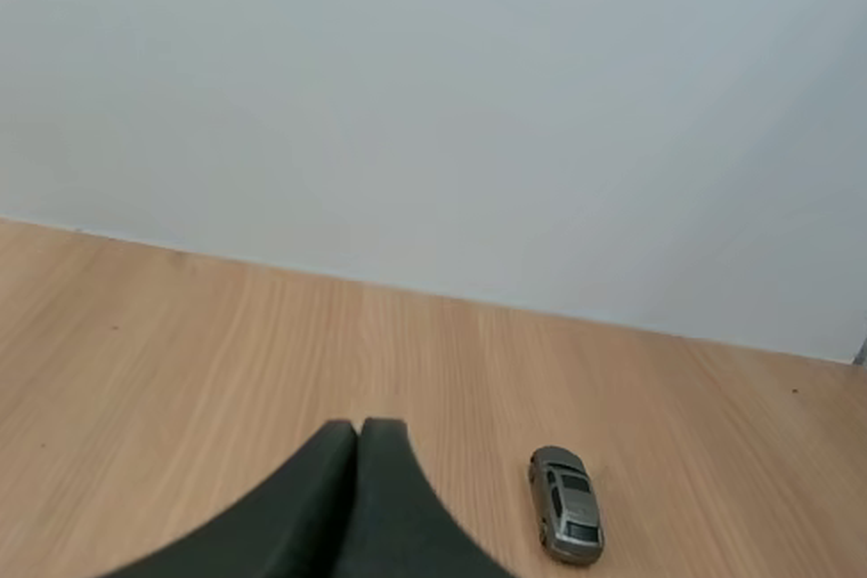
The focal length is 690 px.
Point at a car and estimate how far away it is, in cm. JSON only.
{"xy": [568, 518], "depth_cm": 31.1}
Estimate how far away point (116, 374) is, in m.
0.358
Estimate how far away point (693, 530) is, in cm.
35.1
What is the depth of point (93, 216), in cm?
47.2
